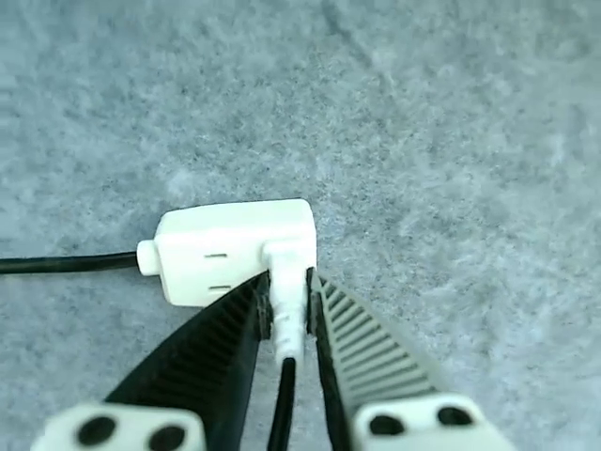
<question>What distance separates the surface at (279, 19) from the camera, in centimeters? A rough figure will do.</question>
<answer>11</answer>
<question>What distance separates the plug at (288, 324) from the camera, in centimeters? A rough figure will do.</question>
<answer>12</answer>
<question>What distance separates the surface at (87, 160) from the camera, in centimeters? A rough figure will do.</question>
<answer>13</answer>
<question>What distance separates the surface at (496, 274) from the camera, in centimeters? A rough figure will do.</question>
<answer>14</answer>
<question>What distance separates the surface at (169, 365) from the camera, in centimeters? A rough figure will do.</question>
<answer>9</answer>
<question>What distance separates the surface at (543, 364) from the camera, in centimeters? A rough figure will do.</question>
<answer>16</answer>
